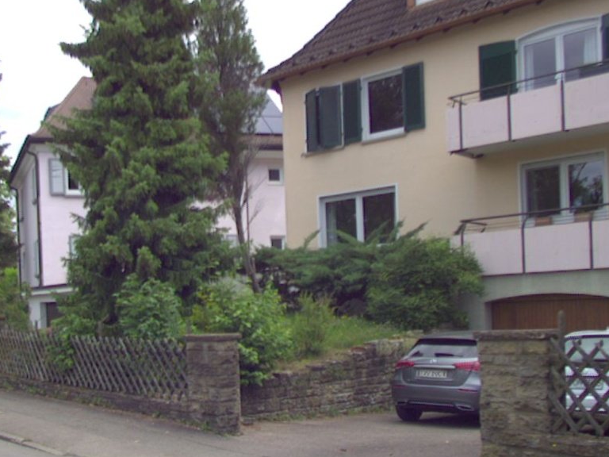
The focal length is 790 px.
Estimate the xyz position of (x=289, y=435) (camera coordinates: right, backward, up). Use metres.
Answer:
(-0.18, -9.90, -2.54)

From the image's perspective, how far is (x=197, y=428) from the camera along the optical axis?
9951mm

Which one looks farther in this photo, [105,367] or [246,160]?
[246,160]

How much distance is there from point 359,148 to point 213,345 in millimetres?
11893

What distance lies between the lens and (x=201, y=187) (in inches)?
560

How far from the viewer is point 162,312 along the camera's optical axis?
12.6 metres

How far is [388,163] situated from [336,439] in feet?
38.2

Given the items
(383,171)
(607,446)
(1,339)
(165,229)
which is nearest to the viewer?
(607,446)

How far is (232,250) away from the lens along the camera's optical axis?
546 inches

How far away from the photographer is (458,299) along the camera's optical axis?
1760 cm

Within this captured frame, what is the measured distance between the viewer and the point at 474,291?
57.0ft

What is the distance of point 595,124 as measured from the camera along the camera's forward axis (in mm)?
17052

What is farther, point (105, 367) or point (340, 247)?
point (340, 247)

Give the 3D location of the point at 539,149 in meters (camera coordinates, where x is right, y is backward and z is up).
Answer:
(5.01, -18.39, 1.61)

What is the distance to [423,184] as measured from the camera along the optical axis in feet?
65.4

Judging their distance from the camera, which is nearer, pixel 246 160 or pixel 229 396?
pixel 229 396

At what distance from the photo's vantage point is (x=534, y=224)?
60.1 ft

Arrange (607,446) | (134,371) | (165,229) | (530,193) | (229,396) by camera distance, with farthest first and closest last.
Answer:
1. (530,193)
2. (165,229)
3. (134,371)
4. (229,396)
5. (607,446)

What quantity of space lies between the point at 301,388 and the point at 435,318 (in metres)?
4.64

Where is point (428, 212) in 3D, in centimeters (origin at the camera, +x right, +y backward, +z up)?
(293, -1984, 35)

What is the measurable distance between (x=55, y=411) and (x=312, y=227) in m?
11.5

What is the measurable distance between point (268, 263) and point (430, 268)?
457cm

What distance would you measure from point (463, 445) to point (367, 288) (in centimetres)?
915
